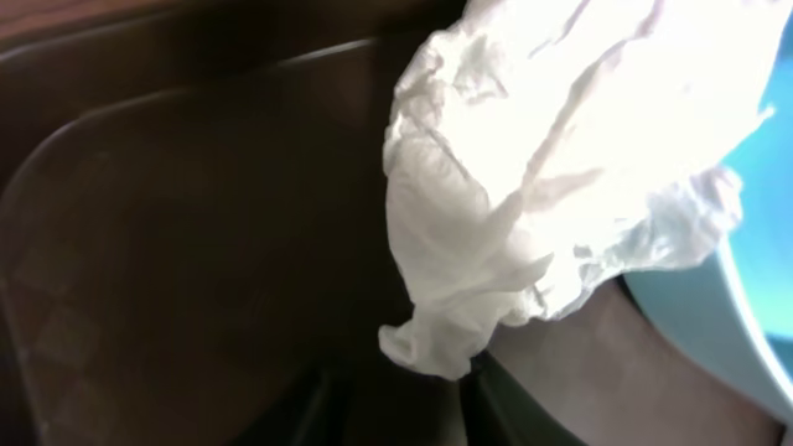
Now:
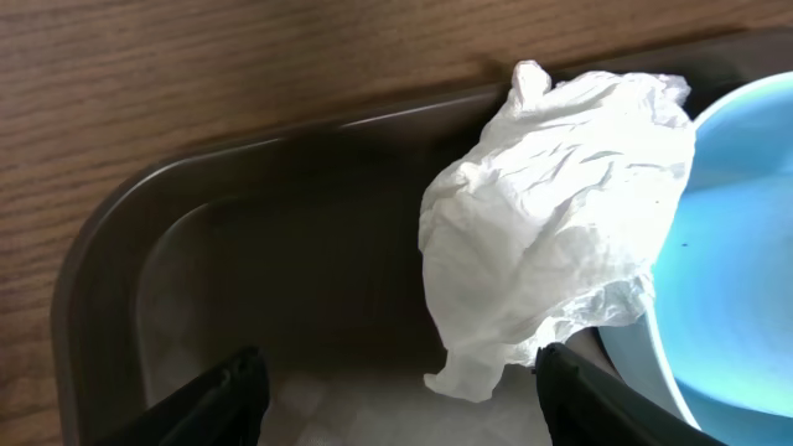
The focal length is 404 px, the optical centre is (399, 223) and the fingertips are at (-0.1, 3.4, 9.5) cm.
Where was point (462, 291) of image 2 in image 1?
[439, 224]
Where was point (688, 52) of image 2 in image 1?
out of view
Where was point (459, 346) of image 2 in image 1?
[432, 299]
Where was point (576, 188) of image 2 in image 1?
[604, 49]
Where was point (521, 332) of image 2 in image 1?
[526, 273]
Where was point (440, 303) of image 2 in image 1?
[409, 242]
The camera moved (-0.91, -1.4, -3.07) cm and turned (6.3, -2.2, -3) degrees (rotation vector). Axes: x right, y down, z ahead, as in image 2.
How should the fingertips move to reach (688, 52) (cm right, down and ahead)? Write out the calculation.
Match in image 1: out of view, so can't triangulate
Depth by eye ≈ 15.5 cm
Right of the camera ≈ 11.3 cm
Down from the camera ≈ -6.7 cm
From the fingertips = (right, down, depth) - fingertips = (11.3, -6.7, 15.5) - (-0.1, 3.4, 9.5) = (11.4, -10.1, 6.0) cm
Between the fingers? no
